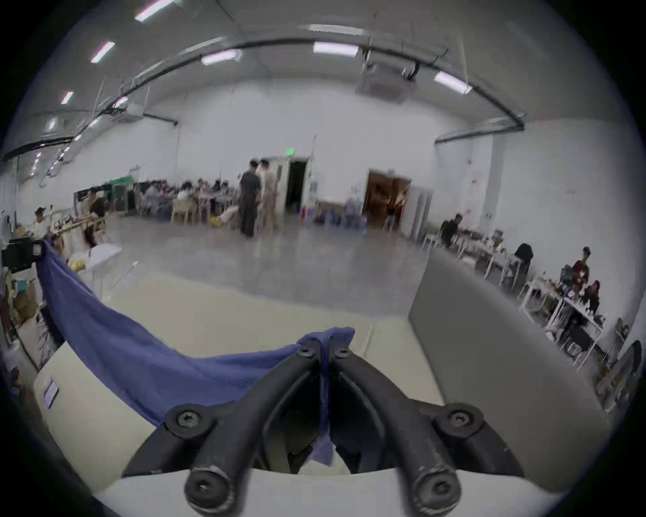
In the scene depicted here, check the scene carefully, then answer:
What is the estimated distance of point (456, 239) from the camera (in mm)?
4331

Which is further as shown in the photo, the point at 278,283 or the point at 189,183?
the point at 189,183

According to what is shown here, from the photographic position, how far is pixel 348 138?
564.8 centimetres

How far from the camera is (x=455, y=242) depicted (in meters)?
4.394

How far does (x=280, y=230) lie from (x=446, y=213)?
6238mm

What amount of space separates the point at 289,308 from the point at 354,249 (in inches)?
129.42

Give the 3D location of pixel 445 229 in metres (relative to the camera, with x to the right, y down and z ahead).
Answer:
(3.350, -0.796, 4.482)

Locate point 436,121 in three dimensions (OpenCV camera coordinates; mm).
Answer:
(4227, -5121, 5062)

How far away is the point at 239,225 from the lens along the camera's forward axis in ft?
14.512

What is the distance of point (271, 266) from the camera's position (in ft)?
9.426

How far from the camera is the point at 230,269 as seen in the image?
257.1cm

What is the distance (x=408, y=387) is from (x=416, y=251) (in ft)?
15.733

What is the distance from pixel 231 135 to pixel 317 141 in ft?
10.699

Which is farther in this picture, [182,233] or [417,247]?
[417,247]

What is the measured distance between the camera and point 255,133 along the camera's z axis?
560.0 cm

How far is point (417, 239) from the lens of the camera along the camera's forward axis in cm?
578.6

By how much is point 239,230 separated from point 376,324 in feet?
13.722

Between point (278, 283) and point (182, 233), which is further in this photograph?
point (182, 233)

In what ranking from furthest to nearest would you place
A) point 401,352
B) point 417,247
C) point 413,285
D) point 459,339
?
point 417,247 > point 413,285 > point 401,352 > point 459,339

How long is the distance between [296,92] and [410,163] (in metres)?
4.800

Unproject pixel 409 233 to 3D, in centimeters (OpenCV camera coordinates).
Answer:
(287.5, -82.9, 584.5)

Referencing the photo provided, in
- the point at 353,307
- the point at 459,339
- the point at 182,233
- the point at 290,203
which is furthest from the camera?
the point at 290,203

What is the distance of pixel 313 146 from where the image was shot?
5.809 meters
